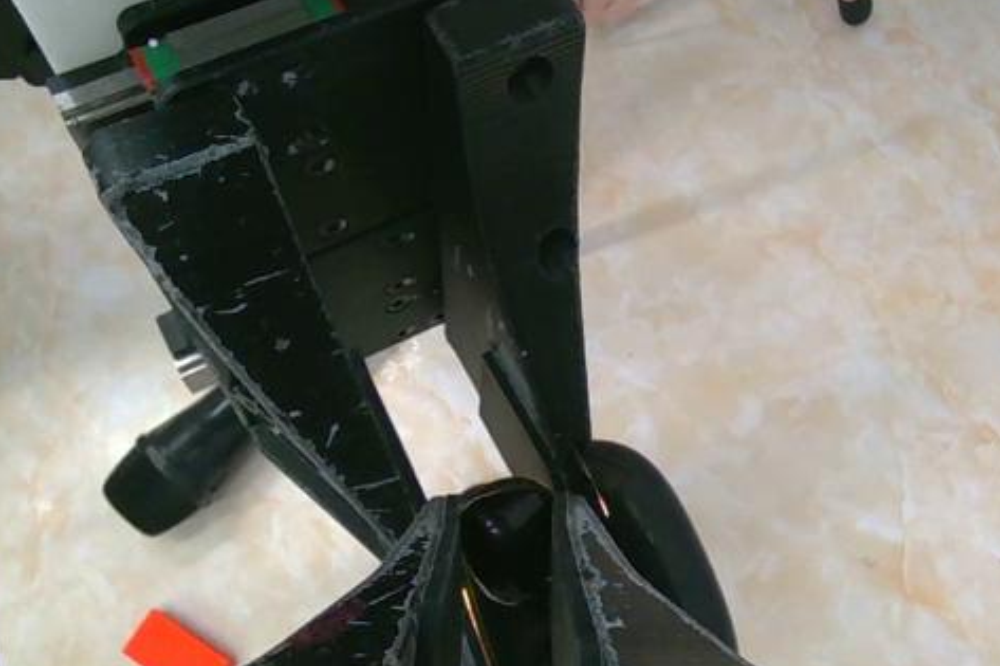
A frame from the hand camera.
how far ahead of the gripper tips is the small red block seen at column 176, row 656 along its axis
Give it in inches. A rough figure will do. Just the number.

4

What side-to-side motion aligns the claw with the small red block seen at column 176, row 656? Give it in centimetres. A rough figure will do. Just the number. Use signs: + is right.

-17

